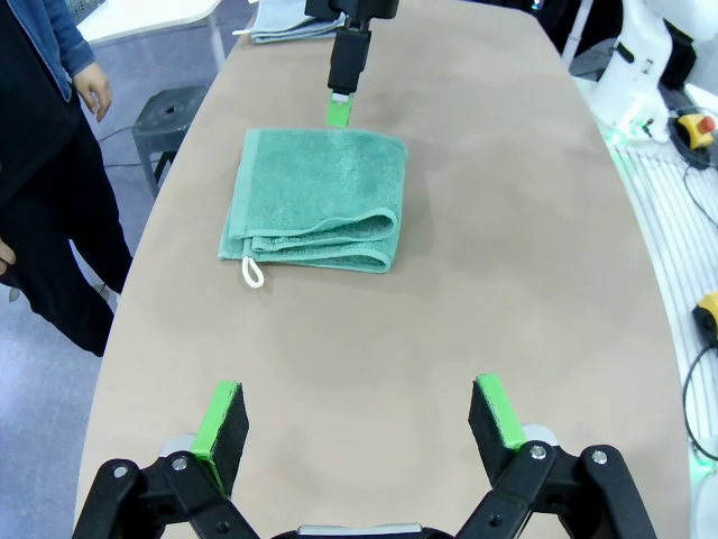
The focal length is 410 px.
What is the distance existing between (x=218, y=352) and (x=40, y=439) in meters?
1.360

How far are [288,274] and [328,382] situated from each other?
113 mm

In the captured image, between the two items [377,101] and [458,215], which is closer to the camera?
[458,215]

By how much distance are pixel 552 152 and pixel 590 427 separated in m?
0.353

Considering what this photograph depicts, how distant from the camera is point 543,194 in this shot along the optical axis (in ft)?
1.465

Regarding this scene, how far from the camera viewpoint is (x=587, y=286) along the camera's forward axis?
385 mm

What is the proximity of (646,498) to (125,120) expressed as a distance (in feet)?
8.104

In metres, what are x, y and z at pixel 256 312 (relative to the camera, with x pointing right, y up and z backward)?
(-0.095, -0.034, -0.370)

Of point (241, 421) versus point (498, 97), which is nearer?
point (241, 421)

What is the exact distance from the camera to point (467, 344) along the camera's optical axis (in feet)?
1.165

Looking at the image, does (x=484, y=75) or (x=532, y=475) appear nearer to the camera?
(x=532, y=475)

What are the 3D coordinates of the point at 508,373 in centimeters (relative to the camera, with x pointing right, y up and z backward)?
(13.5, -8.7, -34.1)

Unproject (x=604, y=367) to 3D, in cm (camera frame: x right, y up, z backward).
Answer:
(23.9, -8.9, -34.0)

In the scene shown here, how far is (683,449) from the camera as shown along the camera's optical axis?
0.955 ft

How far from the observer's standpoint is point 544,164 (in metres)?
0.473

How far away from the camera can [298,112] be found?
51.3 cm

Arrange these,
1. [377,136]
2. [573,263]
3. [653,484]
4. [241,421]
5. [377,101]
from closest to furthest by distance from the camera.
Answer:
1. [241,421]
2. [653,484]
3. [573,263]
4. [377,136]
5. [377,101]

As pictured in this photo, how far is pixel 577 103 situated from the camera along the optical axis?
550 millimetres

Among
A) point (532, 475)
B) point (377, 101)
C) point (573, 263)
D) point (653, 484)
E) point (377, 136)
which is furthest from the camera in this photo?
point (377, 101)

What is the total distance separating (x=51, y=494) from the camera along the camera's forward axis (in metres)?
0.977

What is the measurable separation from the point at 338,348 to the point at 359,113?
0.320 m

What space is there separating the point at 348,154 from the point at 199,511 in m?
0.416

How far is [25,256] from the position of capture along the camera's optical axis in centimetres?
60.6
